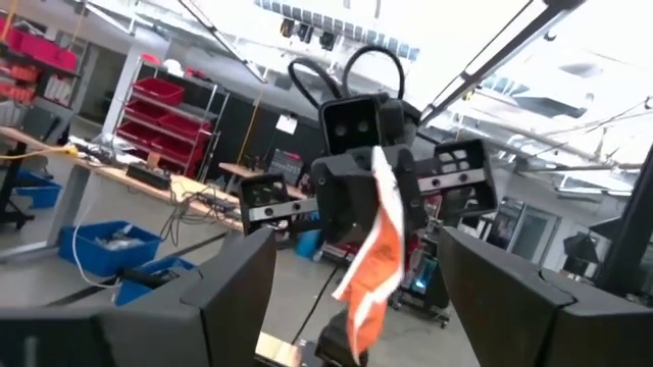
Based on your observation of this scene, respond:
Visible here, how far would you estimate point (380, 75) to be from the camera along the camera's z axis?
4267 millimetres

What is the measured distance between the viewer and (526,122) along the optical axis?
423.2 cm

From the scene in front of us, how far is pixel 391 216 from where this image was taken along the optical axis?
133 mm

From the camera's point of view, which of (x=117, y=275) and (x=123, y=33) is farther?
(x=123, y=33)

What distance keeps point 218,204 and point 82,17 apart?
459.4 cm

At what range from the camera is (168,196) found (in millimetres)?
1874

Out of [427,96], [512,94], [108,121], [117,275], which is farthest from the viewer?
[108,121]

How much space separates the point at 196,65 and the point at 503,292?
5389 mm

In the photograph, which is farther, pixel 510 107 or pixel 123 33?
pixel 123 33

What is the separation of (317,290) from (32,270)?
2.314m

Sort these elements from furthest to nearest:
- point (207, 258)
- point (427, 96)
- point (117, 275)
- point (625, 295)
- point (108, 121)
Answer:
point (108, 121) > point (427, 96) > point (207, 258) > point (117, 275) > point (625, 295)

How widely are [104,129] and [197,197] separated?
3540mm

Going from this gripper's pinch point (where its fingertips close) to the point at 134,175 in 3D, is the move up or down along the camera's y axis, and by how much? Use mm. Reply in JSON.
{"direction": "up", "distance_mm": 82}

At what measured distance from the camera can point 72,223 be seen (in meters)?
2.396

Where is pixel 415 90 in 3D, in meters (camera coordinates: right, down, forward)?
(1.071, -1.192, 4.080)

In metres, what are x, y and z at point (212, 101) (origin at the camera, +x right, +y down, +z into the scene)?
(-1.645, -1.203, 4.653)

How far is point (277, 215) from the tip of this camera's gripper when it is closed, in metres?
0.133

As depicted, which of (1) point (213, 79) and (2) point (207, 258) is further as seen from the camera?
(1) point (213, 79)

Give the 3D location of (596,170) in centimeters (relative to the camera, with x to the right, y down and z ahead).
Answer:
(368.9, -21.7, 451.1)

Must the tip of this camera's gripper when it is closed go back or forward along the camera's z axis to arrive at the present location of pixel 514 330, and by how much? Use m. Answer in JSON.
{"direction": "back", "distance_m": 0.040}

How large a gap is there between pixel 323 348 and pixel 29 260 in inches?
97.87

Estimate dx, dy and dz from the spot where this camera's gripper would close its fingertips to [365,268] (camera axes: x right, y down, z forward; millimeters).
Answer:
(4, 13, 17)

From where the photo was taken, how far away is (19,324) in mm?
34

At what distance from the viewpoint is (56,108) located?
2.021 m

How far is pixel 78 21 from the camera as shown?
462.0cm

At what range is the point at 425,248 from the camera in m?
3.959

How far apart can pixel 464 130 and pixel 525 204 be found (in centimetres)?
143.5
